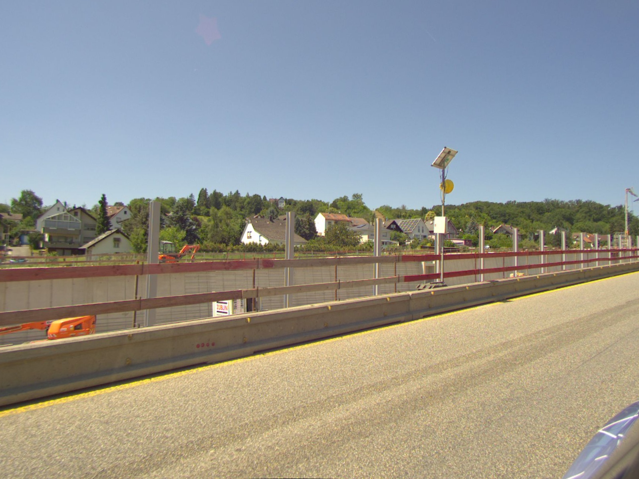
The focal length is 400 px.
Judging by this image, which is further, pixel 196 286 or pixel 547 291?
pixel 196 286

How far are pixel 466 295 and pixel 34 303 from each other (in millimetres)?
28287

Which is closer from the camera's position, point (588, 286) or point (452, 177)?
point (452, 177)

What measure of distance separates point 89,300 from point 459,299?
91.2 feet

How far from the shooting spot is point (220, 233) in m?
75.3

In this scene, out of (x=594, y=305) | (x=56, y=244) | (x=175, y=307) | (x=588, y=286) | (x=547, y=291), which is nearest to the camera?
(x=594, y=305)

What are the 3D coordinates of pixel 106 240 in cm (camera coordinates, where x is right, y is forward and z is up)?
(-3149, 5642, -11)

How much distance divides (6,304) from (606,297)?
31.5 meters

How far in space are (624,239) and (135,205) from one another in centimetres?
7816

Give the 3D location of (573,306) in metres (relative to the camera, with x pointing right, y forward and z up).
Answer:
(5.82, 9.55, -1.48)

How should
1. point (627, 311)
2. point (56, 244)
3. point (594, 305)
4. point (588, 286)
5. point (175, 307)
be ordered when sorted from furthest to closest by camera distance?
point (56, 244), point (175, 307), point (588, 286), point (594, 305), point (627, 311)

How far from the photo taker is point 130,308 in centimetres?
2990

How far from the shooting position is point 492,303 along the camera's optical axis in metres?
9.73

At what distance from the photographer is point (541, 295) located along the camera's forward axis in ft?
37.3

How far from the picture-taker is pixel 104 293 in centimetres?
2895

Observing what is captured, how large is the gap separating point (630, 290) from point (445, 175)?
24.3 feet

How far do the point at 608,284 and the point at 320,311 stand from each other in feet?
77.1

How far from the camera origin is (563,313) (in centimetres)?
853

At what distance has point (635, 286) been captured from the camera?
14.0 meters

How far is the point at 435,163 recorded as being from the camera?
33.2ft

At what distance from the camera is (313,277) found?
143 feet

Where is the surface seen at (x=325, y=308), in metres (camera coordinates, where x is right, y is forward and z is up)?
(0.57, 43.10, -7.18)
